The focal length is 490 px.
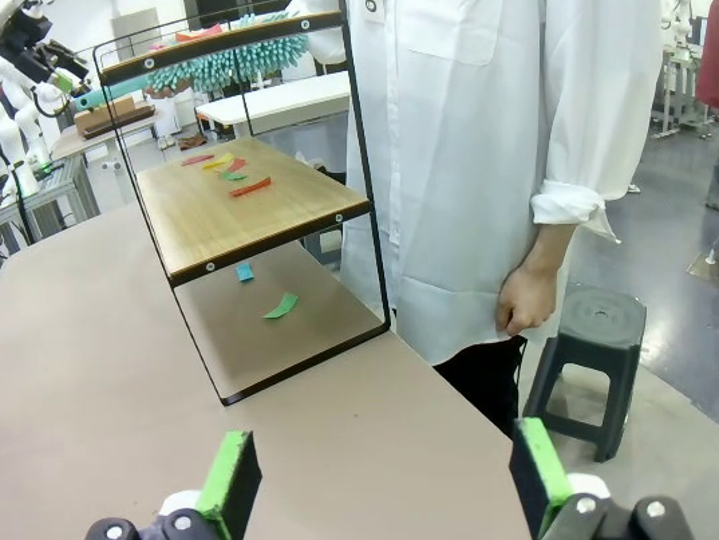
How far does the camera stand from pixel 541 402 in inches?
50.48

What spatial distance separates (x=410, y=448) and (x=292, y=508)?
0.380ft

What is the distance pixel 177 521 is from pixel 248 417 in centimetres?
38.4

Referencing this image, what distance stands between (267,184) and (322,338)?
19.0 centimetres

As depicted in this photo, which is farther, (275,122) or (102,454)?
(275,122)

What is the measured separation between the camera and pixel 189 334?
59.3 centimetres

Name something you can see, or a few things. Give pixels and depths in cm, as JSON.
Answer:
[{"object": "dark stool", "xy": [599, 334], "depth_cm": 112.1}]

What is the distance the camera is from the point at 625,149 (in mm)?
514

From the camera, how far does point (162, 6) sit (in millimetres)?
4996

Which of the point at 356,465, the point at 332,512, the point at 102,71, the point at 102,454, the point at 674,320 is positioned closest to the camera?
the point at 102,71

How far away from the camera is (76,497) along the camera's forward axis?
1.250 ft

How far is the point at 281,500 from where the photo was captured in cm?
37.0

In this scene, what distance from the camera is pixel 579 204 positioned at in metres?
0.54

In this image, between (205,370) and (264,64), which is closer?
(264,64)

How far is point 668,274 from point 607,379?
2.673 ft

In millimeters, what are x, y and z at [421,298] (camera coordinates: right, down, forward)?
(89, 40, 695)

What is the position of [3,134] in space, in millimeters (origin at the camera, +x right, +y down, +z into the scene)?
(-1842, -730, 1949)

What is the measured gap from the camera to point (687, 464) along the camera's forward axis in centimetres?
108.3
